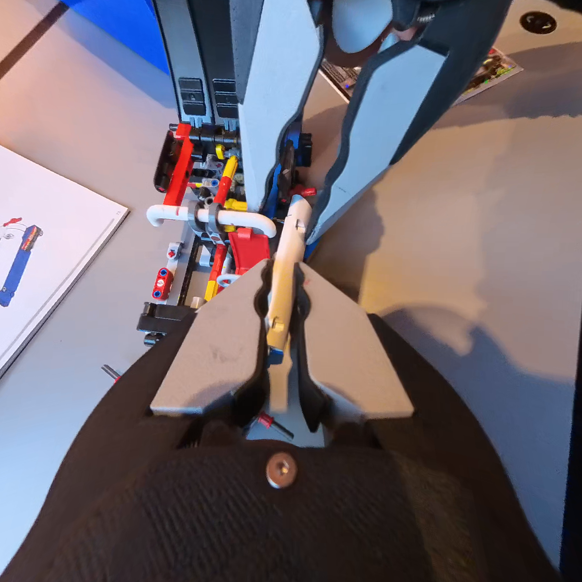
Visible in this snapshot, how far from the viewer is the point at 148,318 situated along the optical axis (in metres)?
0.148

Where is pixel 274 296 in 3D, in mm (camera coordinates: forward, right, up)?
(142, -9, -3)

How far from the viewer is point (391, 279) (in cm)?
19.9

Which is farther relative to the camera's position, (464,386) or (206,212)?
(464,386)

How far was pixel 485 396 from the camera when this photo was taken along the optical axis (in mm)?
175

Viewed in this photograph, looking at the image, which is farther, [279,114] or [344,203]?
[344,203]

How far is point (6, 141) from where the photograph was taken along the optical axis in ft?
0.815

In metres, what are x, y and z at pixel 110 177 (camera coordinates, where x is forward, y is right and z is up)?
(0.233, -0.165, 0.104)

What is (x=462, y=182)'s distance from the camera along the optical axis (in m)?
0.221

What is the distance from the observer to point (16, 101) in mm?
264

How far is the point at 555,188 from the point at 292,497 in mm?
299

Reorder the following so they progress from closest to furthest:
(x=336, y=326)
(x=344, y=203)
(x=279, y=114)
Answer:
(x=336, y=326)
(x=279, y=114)
(x=344, y=203)

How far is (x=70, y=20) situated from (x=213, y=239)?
1.253 ft

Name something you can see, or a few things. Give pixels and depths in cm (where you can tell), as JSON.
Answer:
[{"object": "long white panel", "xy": [288, 263]}, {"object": "open instruction booklet", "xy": [34, 253], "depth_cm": 20.9}, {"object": "lego car chassis", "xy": [209, 233], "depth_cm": 16.2}]

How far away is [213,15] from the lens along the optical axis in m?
0.131

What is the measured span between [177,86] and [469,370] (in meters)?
0.262

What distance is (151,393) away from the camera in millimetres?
67

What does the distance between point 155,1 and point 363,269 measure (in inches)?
7.74
